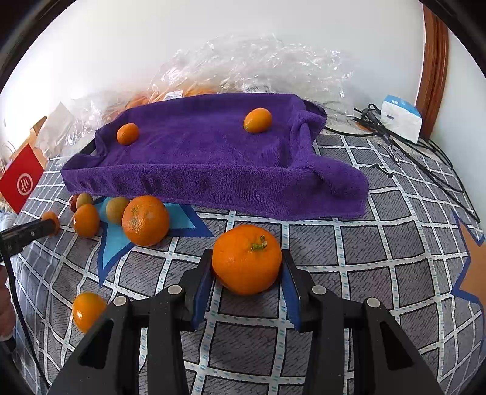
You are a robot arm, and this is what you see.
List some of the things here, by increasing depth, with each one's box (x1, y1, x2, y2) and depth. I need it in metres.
green-brown round fruit: [106, 197, 130, 225], 0.139 m
purple towel: [61, 94, 368, 220], 0.209 m
black cable: [324, 103, 480, 223], 0.243 m
clear plastic bag: [149, 36, 353, 117], 0.313 m

